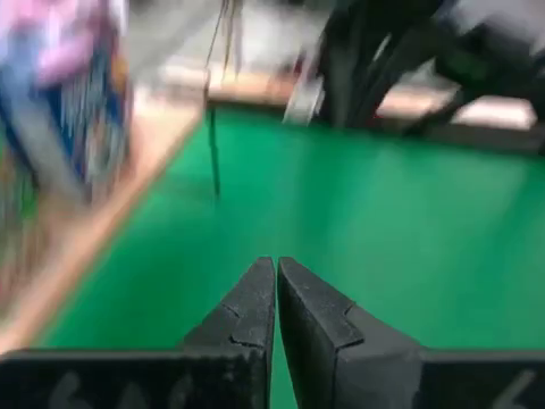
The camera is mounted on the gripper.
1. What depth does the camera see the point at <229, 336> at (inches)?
2.4 inches
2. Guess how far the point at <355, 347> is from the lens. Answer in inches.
2.3 inches
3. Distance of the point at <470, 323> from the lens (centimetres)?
41.2 centimetres
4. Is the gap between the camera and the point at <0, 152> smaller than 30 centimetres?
Yes
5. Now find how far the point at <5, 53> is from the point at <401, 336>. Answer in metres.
0.322 metres
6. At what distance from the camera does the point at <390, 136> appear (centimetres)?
67.7 centimetres
